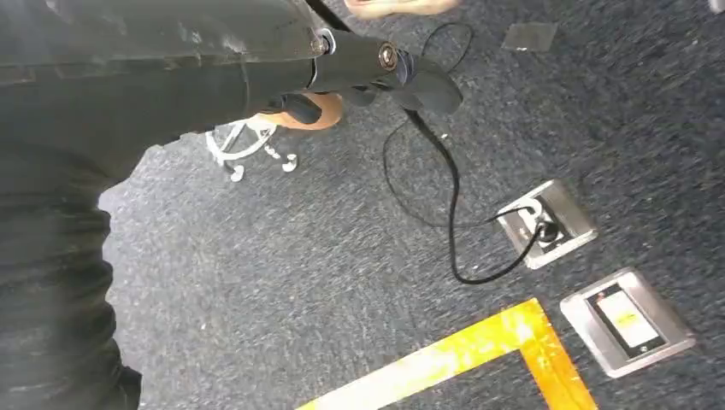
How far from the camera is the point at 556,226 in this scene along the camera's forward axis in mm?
605

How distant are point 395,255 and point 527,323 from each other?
27.6 centimetres

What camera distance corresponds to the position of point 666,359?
0.486 meters

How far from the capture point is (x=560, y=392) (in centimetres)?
53.6

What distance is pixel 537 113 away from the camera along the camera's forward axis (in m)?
0.684

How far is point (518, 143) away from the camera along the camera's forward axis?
26.99 inches

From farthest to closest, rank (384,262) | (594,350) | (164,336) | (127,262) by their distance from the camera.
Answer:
(127,262)
(164,336)
(384,262)
(594,350)

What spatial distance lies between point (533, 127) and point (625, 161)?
0.162m

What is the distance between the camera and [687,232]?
51.4cm

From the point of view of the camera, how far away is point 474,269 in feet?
2.167

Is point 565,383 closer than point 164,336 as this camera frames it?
Yes

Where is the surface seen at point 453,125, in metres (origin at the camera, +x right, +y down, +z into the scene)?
(0.179, -0.170, 0.771)

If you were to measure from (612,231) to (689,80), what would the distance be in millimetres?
267

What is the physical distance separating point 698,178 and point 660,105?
133mm

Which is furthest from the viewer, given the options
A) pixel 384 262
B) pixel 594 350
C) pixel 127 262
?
pixel 127 262

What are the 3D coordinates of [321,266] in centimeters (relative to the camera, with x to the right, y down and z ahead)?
(-10.8, 14.2, 84.9)

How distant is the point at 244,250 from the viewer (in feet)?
3.312

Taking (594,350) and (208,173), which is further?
(208,173)

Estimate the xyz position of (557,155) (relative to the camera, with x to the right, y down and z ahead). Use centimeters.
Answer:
(33.4, -9.0, 64.1)

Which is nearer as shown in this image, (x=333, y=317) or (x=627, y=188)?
(x=627, y=188)

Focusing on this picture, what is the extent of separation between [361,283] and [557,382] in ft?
1.295

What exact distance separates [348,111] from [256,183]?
34.7 centimetres

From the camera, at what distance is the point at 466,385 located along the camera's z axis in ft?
2.001
